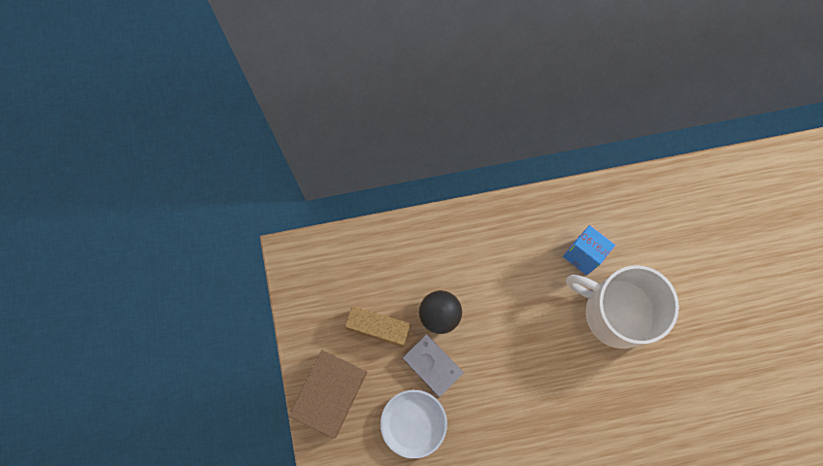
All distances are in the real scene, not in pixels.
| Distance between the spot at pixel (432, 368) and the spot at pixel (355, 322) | 11 centimeters |
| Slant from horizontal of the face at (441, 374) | 0° |
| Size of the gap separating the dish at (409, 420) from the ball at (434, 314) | 7 centimeters |
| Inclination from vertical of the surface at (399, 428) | 90° |
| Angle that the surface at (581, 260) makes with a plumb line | 0° |
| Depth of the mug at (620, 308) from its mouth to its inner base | 8 centimeters |
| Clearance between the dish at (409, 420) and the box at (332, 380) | 4 centimeters |
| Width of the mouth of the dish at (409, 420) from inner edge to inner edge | 7 centimeters |
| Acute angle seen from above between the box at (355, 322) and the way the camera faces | 73° |
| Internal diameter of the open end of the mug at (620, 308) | 8 centimeters |
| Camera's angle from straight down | 13° |
